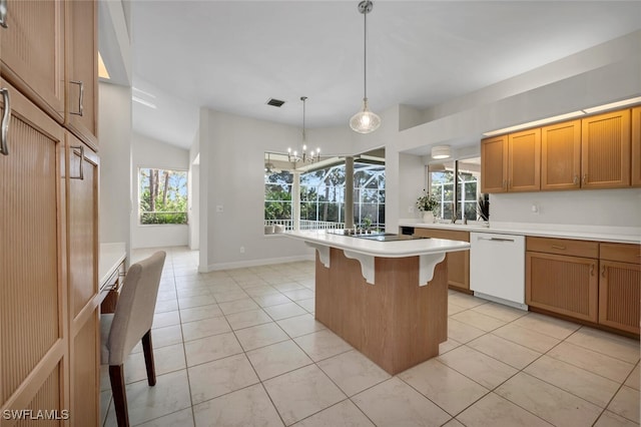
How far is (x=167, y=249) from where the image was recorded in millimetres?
7477

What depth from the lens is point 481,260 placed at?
3.31 metres

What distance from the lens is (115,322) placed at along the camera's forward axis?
4.45 ft

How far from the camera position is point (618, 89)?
7.93 feet

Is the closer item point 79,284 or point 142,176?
point 79,284

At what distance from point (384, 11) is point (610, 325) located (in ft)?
11.5

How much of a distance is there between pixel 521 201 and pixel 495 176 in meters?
0.45

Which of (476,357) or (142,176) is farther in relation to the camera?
(142,176)

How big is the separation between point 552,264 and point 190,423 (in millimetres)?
3425

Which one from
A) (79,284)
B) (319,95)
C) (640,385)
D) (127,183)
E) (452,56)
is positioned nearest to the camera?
(79,284)

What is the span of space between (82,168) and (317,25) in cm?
253

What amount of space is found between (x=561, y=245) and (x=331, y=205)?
4.42 meters

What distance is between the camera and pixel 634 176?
246 cm

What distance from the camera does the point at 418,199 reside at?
475 centimetres

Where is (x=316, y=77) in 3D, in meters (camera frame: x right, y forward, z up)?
(-0.05, 3.71, 1.88)

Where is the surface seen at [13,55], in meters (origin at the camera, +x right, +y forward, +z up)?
(-0.66, 0.58, 0.34)

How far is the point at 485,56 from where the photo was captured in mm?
3131

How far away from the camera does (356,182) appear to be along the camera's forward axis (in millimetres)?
6449

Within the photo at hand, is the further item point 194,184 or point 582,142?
point 194,184

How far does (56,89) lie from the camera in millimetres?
812

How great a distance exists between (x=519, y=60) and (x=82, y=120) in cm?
418

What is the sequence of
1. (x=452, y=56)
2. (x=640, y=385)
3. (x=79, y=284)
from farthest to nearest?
(x=452, y=56) → (x=640, y=385) → (x=79, y=284)

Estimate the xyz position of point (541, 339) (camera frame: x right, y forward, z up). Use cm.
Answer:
(197, 239, -112)
